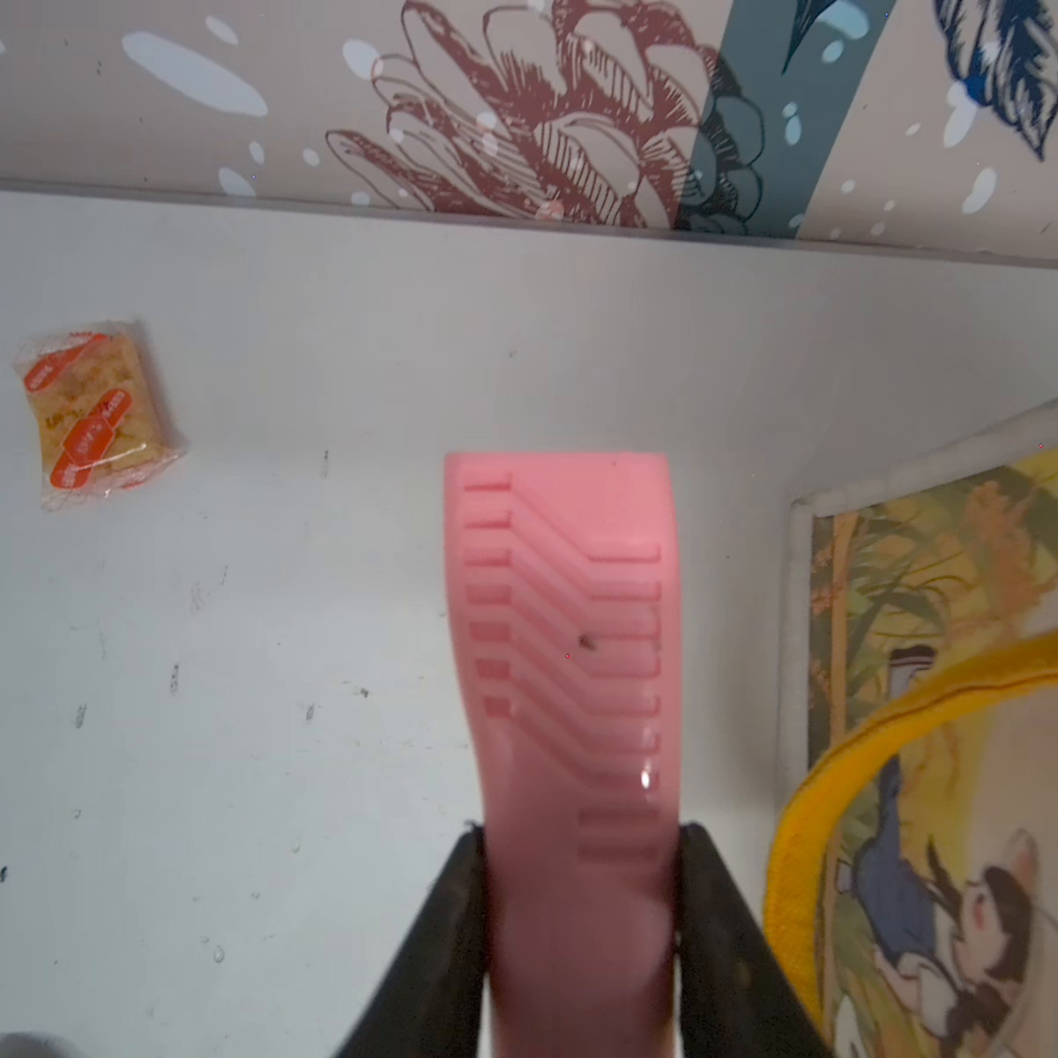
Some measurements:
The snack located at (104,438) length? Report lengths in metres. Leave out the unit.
0.079
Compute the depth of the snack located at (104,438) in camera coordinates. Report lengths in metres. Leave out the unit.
0.284
